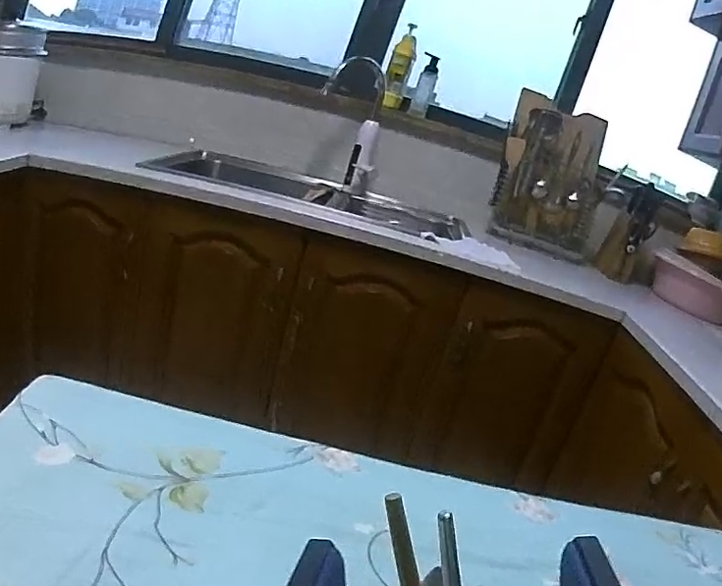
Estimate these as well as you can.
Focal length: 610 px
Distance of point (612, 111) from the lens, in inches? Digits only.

88.3

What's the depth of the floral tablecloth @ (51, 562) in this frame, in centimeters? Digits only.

35.0

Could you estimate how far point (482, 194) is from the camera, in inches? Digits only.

82.2

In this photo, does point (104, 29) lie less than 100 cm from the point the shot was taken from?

no

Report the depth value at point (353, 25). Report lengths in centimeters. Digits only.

218.6

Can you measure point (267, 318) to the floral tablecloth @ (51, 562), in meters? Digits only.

1.136

